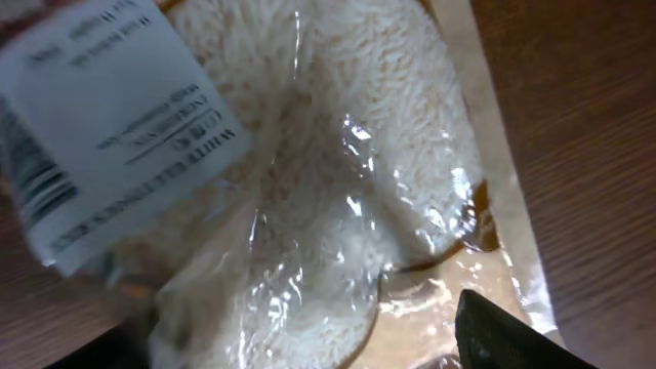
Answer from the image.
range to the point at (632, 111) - 5 in
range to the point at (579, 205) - 5 in
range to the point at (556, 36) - 4 in
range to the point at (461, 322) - 4 in
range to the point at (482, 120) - 5 in
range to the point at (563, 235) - 5 in
